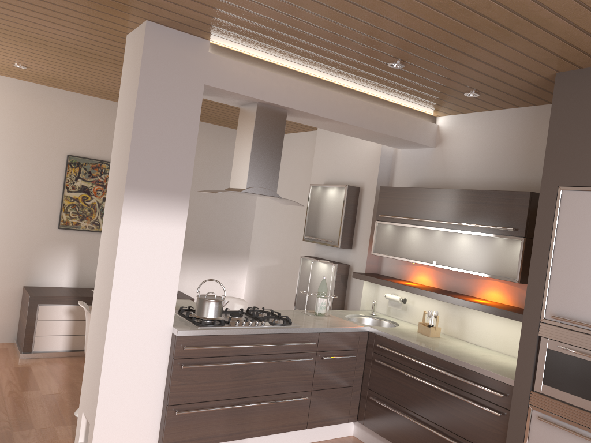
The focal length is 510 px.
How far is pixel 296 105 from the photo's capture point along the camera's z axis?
3567 millimetres

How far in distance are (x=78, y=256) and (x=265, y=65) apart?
11.2 feet

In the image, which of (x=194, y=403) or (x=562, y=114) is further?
(x=194, y=403)

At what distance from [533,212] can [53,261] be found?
470cm

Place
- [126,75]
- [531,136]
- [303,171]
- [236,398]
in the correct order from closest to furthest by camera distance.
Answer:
[126,75] → [236,398] → [531,136] → [303,171]

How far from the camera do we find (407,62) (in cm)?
308

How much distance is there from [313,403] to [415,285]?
1244mm

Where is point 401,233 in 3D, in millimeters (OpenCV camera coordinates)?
(867, 102, 4191)

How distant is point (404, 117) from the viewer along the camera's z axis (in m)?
4.16

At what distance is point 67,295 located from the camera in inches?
203

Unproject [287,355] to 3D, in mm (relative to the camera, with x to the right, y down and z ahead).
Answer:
(-59, 940, 3600)

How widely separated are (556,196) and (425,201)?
1.23m

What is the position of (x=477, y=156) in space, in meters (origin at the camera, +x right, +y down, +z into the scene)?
(1.43, -0.52, 4.03)

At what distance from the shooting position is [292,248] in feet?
19.7

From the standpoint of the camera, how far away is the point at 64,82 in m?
5.00

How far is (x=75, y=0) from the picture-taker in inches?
110

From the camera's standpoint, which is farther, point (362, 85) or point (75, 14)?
point (362, 85)

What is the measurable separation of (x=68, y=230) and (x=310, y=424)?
342cm

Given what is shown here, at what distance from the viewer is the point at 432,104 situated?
4.00m

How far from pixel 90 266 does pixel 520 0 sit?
5021 millimetres

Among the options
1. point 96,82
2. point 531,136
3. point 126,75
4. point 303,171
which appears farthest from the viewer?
point 303,171

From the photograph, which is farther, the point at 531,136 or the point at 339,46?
the point at 531,136

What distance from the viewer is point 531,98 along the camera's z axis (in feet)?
11.5
